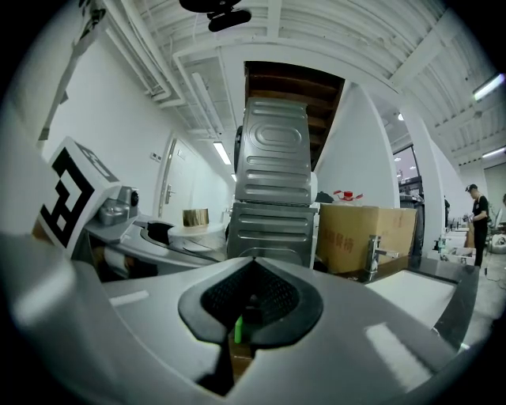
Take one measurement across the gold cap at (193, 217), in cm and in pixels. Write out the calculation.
Real span ≈ 2.9 cm
Endpoints: (182, 218), (208, 217)
Span in pixels = √((208 − 182)² + (218 − 217)²) = 26 px
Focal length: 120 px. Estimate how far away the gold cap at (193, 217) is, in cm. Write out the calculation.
Depth = focal length × real span / span in pixels = 120 × 2.9 / 26 = 13.4 cm
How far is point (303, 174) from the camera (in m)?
0.70
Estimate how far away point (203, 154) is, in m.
2.82
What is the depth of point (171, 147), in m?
1.71
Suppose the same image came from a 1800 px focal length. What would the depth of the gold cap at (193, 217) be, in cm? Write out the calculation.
Depth = focal length × real span / span in pixels = 1800 × 2.9 / 26 = 200.8 cm
